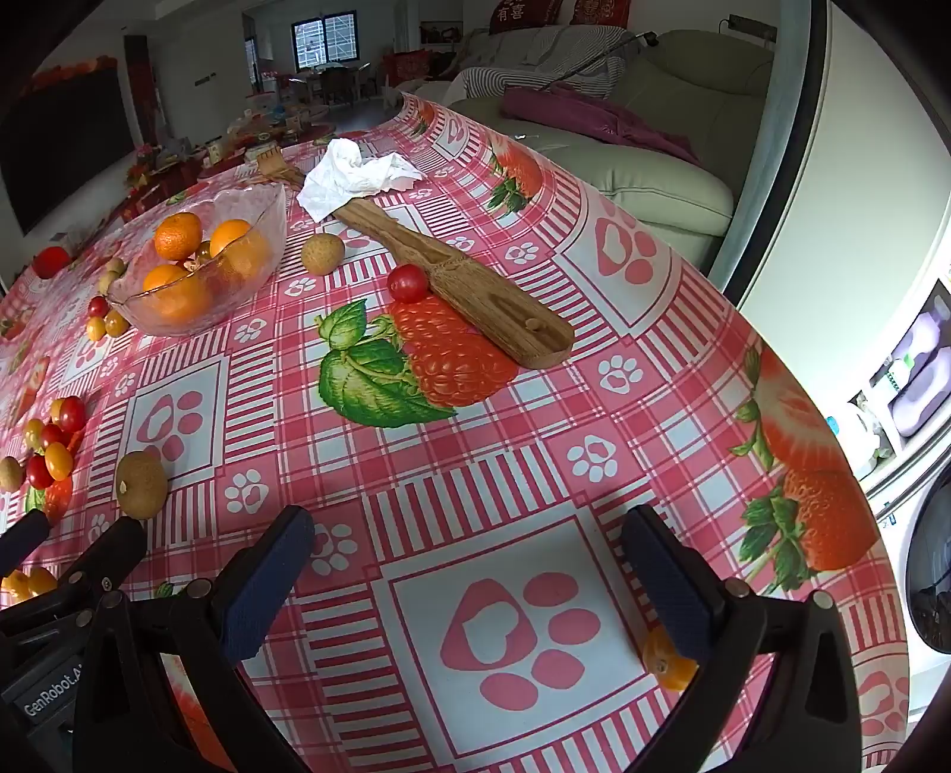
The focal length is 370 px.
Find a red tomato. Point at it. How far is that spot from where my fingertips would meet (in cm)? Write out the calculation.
Where the fingertips would meet: pixel (469, 507), depth ≈ 12.9 cm
Red tomato: pixel (408, 283), depth ≈ 16.2 cm
Forward = object depth - fingertip depth = 16.2 - 12.9 = 3.3 cm
Right of the fingertips ≈ -2.8 cm
Down from the fingertips ≈ -9.4 cm
Distance = √(forward² + right² + down²) = √(3.3² + (-2.8)² + (-9.4)²) = 10.3 cm
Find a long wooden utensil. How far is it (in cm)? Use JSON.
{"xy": [476, 292], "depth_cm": 16.4}
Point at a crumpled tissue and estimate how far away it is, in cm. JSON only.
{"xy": [351, 176], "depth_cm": 22.3}
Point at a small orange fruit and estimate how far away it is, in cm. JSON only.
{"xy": [669, 663], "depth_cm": 7.3}
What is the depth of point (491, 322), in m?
0.154
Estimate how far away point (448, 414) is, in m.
0.137
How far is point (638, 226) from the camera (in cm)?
12.7
